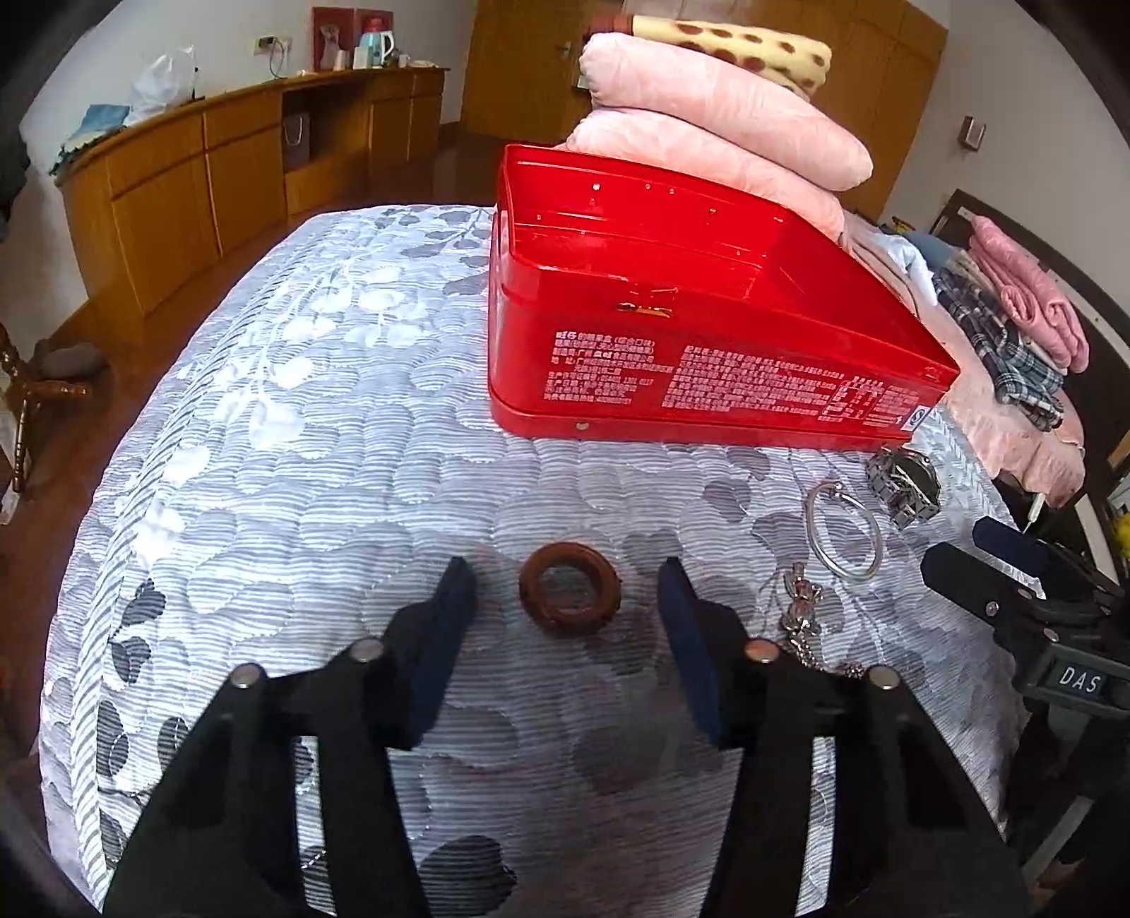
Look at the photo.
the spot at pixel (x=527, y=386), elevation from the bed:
1.0 in.
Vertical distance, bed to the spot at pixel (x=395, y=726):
1.7 in.
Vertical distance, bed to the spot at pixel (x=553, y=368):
1.4 in.
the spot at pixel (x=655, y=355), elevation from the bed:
1.7 in.
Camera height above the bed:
4.8 in.
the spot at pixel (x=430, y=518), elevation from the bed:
0.0 in.
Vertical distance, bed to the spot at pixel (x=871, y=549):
0.0 in.
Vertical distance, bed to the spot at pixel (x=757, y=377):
1.6 in.
